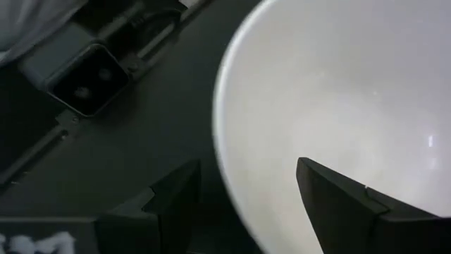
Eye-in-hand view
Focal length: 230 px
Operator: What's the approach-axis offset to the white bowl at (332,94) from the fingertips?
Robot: 5.0 cm
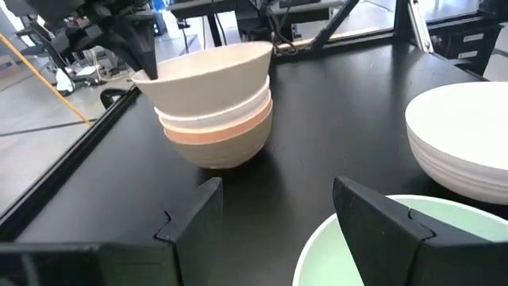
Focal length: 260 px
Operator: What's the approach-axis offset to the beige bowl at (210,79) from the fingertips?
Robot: 17.1 cm
